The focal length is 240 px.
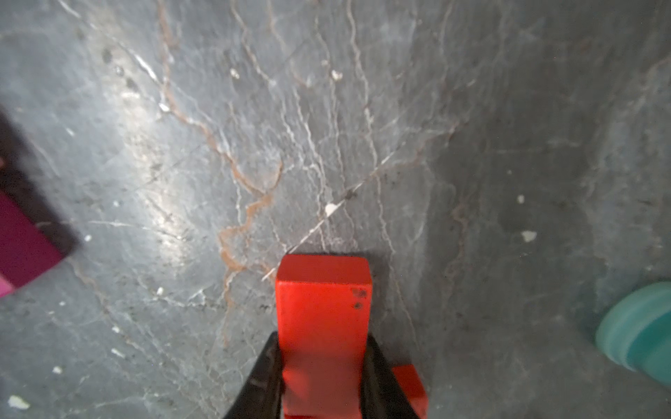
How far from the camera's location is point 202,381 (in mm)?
107

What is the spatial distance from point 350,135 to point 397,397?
7.0cm

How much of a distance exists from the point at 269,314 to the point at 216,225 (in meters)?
0.041

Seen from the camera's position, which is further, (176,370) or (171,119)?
(176,370)

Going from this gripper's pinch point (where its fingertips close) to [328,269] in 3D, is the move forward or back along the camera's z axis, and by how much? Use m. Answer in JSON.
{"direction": "back", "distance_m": 0.018}

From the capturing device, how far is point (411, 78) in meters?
0.069

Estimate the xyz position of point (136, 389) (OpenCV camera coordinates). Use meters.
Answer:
(-0.084, 0.075, 0.105)

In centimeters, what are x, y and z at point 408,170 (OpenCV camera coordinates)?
(2.9, -1.2, 7.9)

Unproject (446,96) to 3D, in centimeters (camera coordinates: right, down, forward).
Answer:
(3.8, -3.3, 7.2)

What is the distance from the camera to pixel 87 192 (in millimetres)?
73

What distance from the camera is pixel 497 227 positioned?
0.091 m

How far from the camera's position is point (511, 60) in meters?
0.070

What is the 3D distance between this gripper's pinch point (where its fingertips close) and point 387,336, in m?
0.031

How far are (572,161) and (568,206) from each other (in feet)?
0.055

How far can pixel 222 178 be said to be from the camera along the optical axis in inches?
2.94

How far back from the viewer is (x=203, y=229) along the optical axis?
0.263 feet

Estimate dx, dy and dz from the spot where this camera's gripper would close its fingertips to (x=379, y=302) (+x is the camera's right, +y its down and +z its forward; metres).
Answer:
(0.023, -0.014, 0.004)

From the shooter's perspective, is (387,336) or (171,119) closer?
(171,119)

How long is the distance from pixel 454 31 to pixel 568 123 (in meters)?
0.051

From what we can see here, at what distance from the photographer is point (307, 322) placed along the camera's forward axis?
7.6cm

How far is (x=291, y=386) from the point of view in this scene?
86 millimetres

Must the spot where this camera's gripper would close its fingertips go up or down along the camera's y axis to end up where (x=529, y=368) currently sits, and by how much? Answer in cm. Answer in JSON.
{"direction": "down", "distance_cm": 2.8}

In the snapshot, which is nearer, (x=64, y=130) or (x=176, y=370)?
(x=64, y=130)

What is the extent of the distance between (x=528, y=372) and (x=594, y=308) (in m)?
0.045

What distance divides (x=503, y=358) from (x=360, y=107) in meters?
0.137
